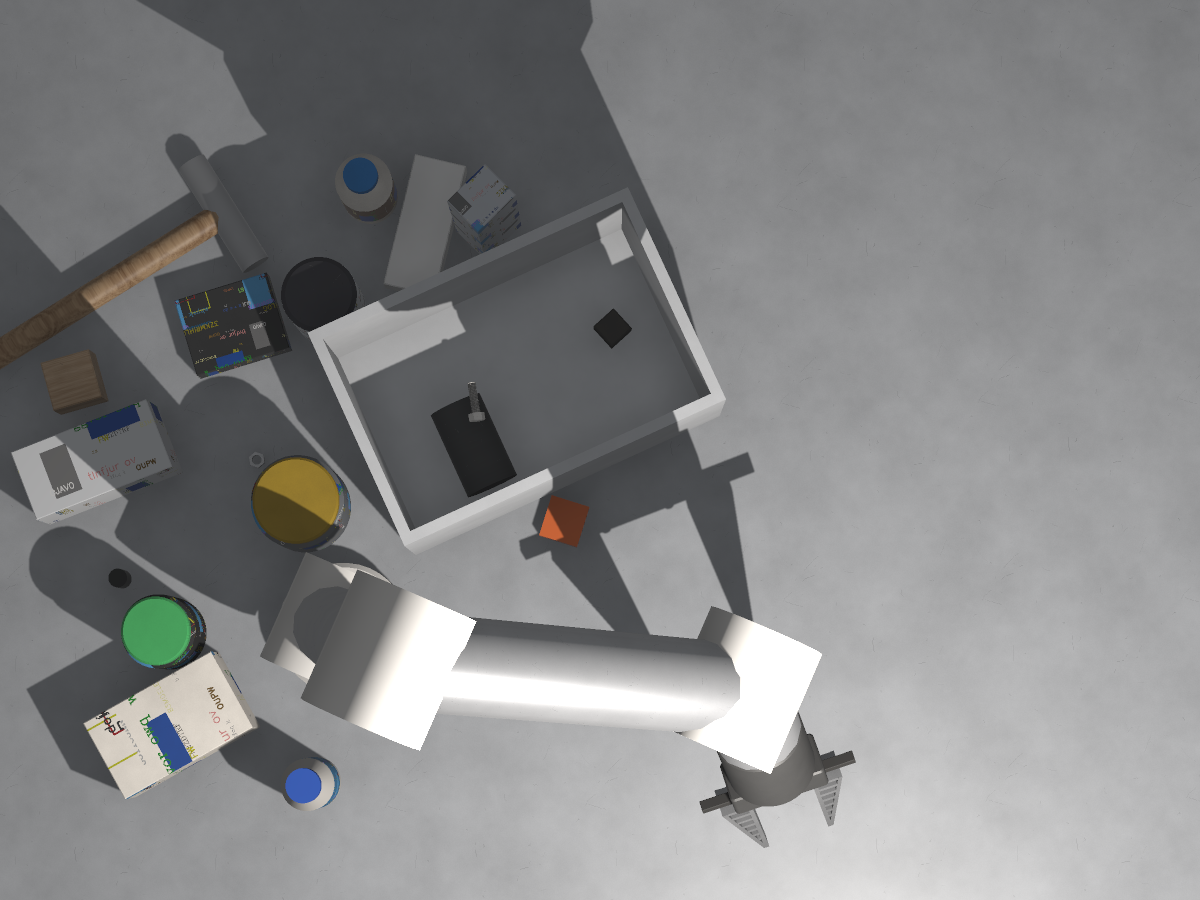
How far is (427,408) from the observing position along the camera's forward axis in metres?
3.07

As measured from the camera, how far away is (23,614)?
10.043 feet

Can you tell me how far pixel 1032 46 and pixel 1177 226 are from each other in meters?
0.21

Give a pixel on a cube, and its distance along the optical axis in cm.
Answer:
[612,328], 305.1 cm

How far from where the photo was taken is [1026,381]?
121.04 inches

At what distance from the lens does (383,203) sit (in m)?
3.01

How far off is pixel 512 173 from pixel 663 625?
43.0 cm

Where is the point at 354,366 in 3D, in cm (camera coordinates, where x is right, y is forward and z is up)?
(-22.1, 307.4, 7.5)

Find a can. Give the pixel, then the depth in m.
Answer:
(319, 293), 2.959 m

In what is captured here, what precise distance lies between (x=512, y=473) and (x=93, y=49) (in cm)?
54.6

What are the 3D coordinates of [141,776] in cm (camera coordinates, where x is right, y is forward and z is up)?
(-40.0, 298.1, -28.5)

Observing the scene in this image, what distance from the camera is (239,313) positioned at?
10.009 feet

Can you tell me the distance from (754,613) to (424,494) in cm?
31.4

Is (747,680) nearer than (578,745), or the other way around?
(747,680)

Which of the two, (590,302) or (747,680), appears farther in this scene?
(590,302)

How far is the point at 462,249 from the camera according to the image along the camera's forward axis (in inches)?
121.44

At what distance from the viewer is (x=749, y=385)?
10.088 feet

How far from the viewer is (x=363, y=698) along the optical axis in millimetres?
2294
